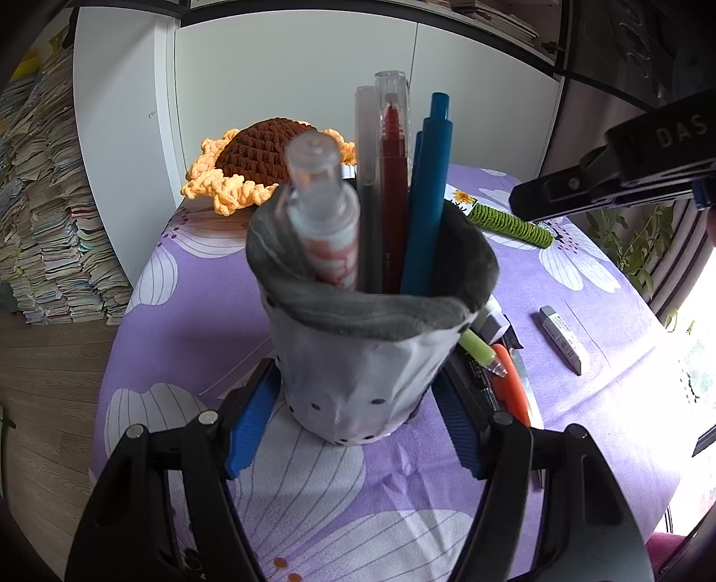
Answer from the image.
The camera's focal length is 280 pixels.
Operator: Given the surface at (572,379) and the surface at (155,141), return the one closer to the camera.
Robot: surface at (572,379)
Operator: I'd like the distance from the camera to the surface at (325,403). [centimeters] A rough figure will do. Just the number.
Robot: 8
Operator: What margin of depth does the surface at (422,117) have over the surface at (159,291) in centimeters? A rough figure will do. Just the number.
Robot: 38
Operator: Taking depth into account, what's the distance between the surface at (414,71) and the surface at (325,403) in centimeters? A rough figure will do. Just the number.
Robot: 67
